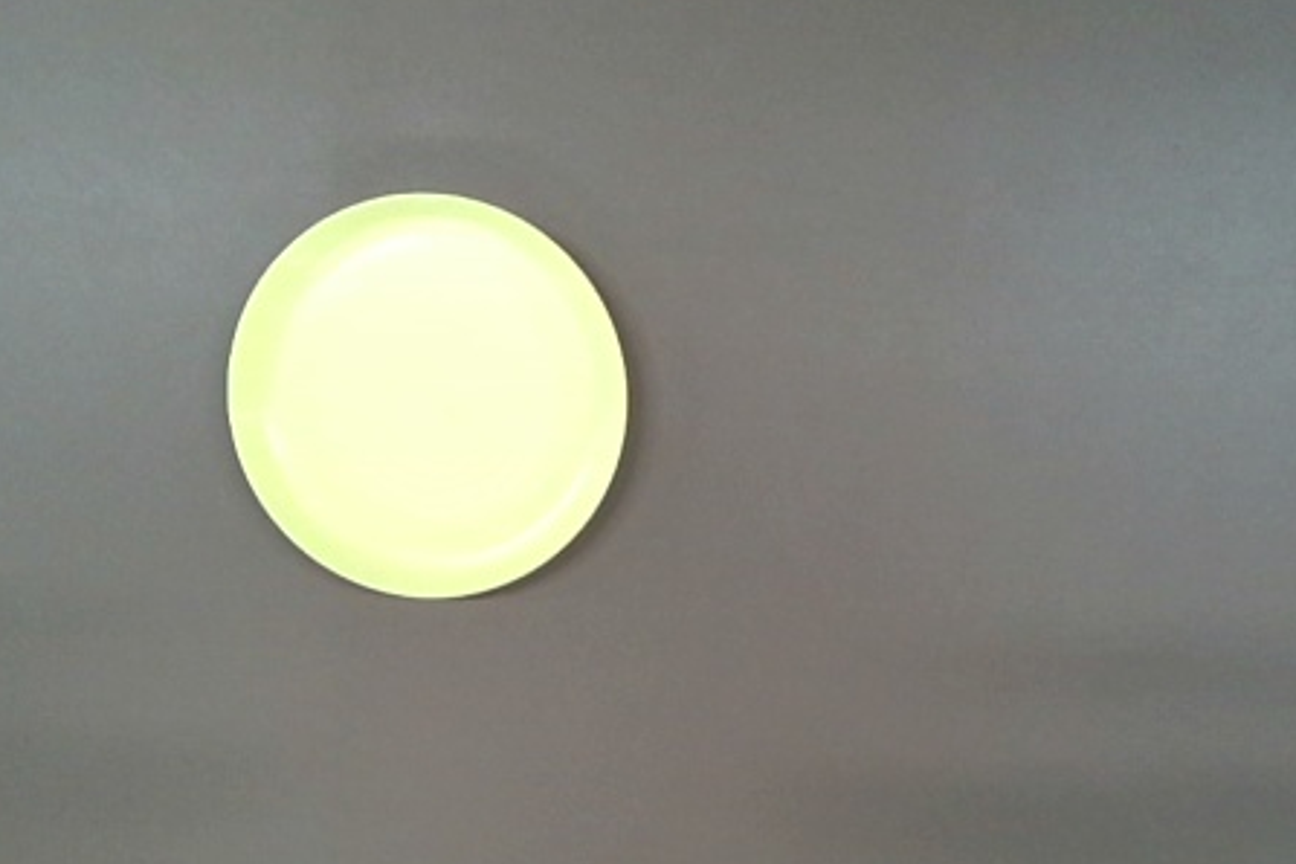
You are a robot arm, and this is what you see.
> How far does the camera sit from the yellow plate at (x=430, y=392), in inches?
Approximately 20.8 in.
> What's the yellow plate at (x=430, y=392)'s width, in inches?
Looks like 7.3 in.
